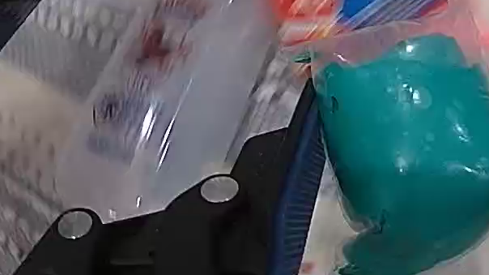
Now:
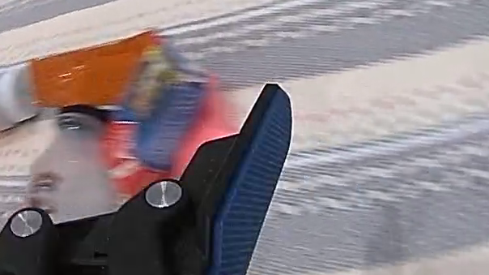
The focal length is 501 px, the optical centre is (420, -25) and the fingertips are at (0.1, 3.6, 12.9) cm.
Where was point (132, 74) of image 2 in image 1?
out of view
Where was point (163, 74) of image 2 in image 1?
out of view
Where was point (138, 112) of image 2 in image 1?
out of view
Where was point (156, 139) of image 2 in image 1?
out of view
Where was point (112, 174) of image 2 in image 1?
[289, 25]
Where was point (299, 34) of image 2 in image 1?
out of view
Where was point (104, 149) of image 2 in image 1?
out of view
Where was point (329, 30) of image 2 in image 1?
out of view
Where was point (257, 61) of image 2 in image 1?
out of view
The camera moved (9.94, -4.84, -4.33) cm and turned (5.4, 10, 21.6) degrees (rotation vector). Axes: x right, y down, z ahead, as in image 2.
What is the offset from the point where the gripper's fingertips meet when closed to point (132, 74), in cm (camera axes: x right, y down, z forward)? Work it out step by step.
Same point in image 1: out of view, so can't triangulate
Depth ≈ 25.8 cm
Right of the camera ≈ -17.1 cm
Down from the camera ≈ 5.9 cm
Offset = (right, down, depth) − fingertips = (-17.1, 5.9, 25.8) − (0.1, 3.6, 12.9) = (-17.2, 2.3, 12.9) cm
Would closing now pinch that exact spot? no
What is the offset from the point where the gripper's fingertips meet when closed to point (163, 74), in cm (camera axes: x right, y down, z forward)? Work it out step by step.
Same point in image 1: out of view, so can't triangulate
Depth ≈ 25.8 cm
Right of the camera ≈ -14.9 cm
Down from the camera ≈ 5.7 cm
Offset = (right, down, depth) − fingertips = (-14.9, 5.7, 25.8) − (0.1, 3.6, 12.9) = (-15.0, 2.1, 12.9) cm
Would closing now pinch that exact spot? no
